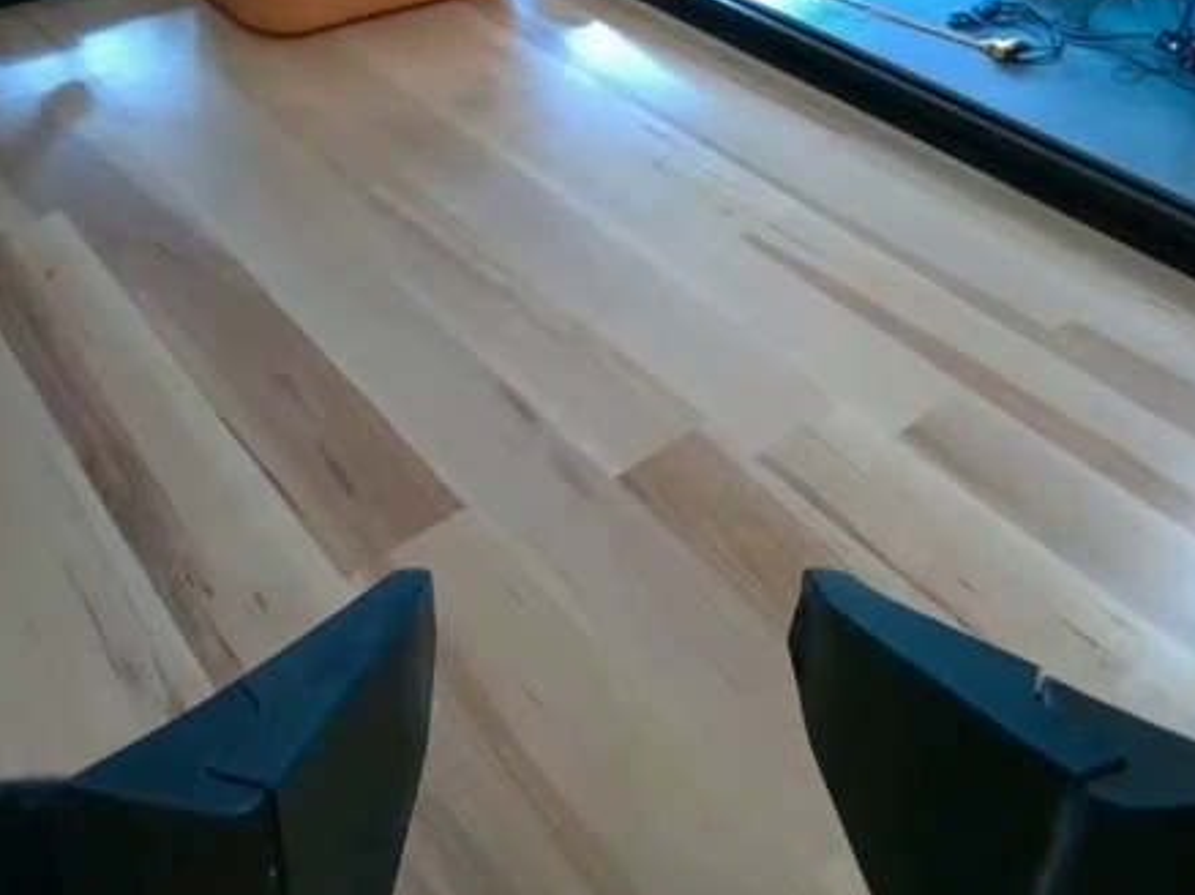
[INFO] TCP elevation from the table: 12 cm.
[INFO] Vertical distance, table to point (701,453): 0 cm.
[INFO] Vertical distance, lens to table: 22 cm.
